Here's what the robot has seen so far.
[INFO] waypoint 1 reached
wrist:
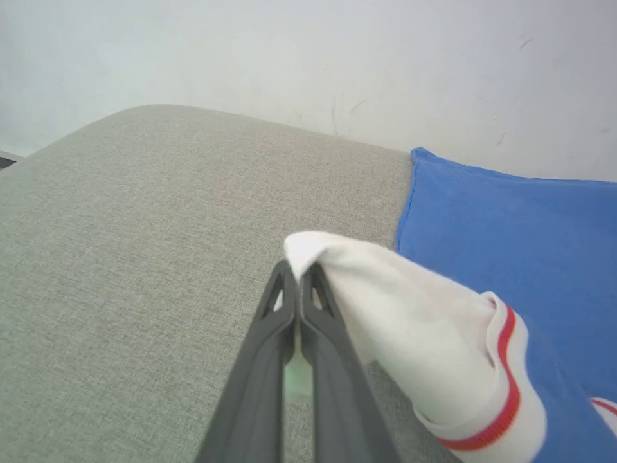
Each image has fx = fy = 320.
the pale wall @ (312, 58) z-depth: 0.497 m
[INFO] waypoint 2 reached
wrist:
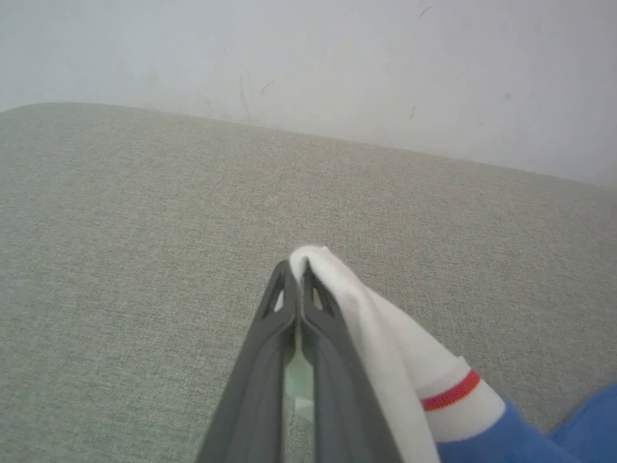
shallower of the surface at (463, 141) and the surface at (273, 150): the surface at (273, 150)
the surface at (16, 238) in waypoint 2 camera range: 0.207 m
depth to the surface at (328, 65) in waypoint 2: 0.460 m
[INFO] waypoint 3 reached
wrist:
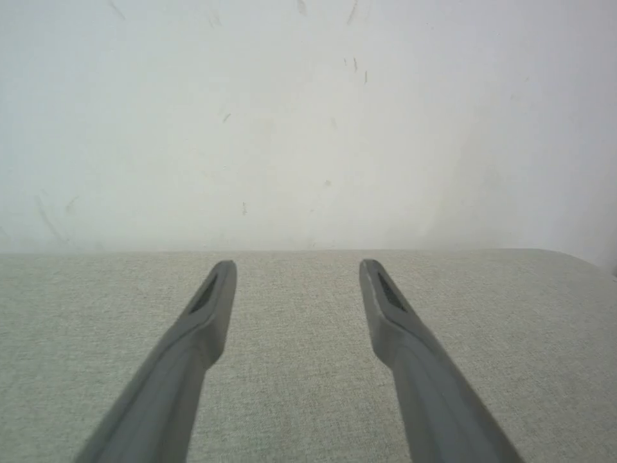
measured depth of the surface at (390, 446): 0.175 m
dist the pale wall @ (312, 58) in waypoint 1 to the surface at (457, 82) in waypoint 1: 0.226 m
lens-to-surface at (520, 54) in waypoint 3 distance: 0.422 m
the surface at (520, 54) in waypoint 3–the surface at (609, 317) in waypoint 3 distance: 0.355 m
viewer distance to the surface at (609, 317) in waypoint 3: 0.294 m
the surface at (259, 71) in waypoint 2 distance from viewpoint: 0.478 m
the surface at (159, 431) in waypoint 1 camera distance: 0.138 m
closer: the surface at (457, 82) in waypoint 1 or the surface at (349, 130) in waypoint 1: the surface at (457, 82) in waypoint 1
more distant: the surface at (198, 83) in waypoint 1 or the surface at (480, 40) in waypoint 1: the surface at (198, 83) in waypoint 1
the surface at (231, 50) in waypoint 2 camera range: 0.461 m
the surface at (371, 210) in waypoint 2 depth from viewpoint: 0.262 m
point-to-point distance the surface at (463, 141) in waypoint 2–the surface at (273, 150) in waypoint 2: 0.359 m
